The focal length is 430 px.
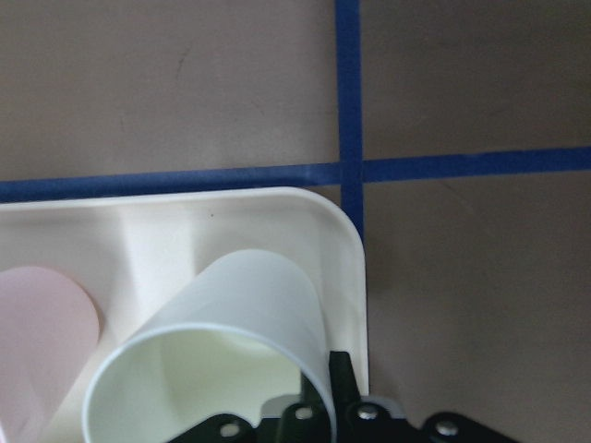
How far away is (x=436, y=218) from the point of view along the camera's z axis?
192 millimetres

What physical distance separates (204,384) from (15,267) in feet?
0.363

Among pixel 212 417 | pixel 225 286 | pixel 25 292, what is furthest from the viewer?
pixel 25 292

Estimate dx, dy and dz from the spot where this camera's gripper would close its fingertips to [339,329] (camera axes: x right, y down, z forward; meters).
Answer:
(0.007, -0.007, 0.044)

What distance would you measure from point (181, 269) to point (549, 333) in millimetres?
178

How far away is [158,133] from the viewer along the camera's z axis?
0.613 feet

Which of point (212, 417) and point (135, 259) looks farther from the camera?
point (135, 259)

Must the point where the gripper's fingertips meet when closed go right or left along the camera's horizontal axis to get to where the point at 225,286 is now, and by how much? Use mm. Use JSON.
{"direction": "left", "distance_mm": 37}

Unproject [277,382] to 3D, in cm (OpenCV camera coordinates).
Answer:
(-0.9, 6.7, 18.0)

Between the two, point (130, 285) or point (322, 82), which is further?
point (130, 285)

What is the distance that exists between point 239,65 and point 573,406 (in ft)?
0.753

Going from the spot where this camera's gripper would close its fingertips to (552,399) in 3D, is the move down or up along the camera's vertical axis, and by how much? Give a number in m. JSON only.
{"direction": "down", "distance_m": 0.030}

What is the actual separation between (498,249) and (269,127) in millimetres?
117

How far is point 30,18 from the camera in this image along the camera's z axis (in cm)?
17.6

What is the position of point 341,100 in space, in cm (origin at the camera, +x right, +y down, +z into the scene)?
(1.8, -5.2, 18.1)

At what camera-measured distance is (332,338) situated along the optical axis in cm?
20.5

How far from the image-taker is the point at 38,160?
192 mm

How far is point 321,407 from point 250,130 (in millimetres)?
116

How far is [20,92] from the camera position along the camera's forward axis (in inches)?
7.26

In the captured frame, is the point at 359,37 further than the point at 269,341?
Yes

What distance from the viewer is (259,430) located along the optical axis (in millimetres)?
112

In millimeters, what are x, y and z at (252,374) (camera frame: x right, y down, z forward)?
(-20, 65, 185)

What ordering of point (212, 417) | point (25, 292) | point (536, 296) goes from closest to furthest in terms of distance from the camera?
1. point (212, 417)
2. point (25, 292)
3. point (536, 296)

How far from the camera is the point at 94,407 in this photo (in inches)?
5.18

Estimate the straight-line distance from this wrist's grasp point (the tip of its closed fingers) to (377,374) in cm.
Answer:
6.2

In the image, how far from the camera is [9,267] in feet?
0.668

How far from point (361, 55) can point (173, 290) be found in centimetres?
13.5
